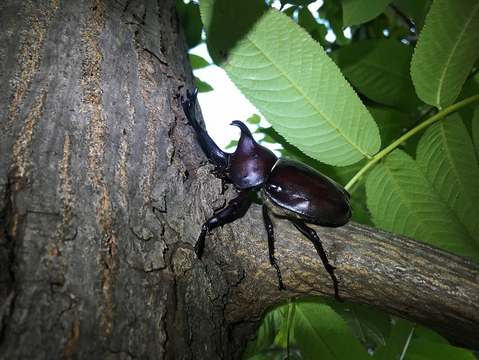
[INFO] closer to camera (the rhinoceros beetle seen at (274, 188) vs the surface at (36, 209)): the surface at (36, 209)
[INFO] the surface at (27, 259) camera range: 7.6 cm
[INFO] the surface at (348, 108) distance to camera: 11.0 cm
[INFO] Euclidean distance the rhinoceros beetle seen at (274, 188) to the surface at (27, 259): 7.4 cm
